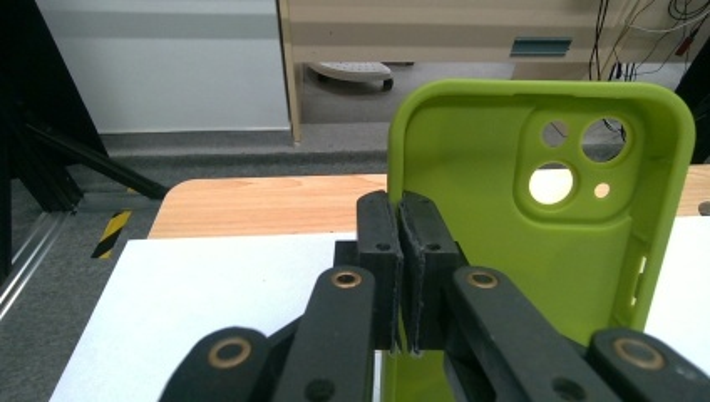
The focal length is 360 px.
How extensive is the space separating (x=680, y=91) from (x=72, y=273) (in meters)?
1.943

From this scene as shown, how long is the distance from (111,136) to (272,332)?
1450mm

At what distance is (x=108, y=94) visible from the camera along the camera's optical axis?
1.244m

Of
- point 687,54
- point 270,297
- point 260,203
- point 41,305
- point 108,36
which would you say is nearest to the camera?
point 270,297

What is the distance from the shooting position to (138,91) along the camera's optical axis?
49.11 inches

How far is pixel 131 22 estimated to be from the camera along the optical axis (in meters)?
1.091

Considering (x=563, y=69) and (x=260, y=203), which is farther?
(x=563, y=69)

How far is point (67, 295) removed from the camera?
3.167 ft

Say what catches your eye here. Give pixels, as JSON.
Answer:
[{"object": "green phone case", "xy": [543, 208]}]

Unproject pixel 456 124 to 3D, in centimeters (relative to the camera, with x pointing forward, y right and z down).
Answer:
(9.9, 2.7, -2.1)

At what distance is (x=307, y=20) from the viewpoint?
3.861 feet

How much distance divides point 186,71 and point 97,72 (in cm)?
28.5

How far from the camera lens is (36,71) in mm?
933

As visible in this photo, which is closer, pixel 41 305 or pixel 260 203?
pixel 260 203

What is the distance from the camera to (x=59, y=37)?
1104 mm

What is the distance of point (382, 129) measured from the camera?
156.1cm

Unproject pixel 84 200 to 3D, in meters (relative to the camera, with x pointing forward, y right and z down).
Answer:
(1.214, -0.916, -0.002)

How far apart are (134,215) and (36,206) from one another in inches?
13.20
